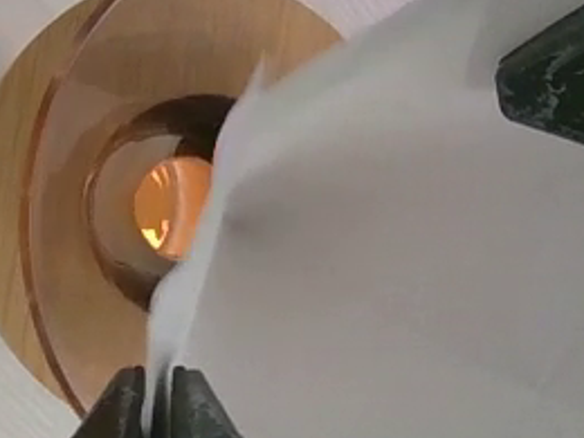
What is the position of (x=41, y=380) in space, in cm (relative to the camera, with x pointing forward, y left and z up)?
(21.5, 6.3, -4.1)

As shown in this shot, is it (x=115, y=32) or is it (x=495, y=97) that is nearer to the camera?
(x=495, y=97)

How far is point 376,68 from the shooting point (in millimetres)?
162

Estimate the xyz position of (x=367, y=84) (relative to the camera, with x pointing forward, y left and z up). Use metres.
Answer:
(0.163, -0.013, 0.024)

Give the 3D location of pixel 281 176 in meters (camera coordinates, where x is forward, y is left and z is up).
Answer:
(0.165, 0.002, 0.008)

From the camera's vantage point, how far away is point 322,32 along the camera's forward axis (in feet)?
0.807

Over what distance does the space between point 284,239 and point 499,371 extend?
0.051 m

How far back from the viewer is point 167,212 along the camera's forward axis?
23.7cm

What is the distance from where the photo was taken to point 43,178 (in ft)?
0.698

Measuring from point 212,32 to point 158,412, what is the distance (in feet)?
0.432

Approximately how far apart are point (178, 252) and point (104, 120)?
0.043m

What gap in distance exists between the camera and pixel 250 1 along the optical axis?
0.235 meters

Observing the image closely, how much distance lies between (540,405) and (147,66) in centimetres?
12.3

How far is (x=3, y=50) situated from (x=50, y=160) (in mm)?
142

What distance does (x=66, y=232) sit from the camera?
0.216 m

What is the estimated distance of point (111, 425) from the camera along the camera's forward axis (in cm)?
10.9

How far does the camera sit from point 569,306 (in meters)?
0.179

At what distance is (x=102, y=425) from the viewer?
0.359 ft

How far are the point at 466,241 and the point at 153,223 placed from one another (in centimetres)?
9.1
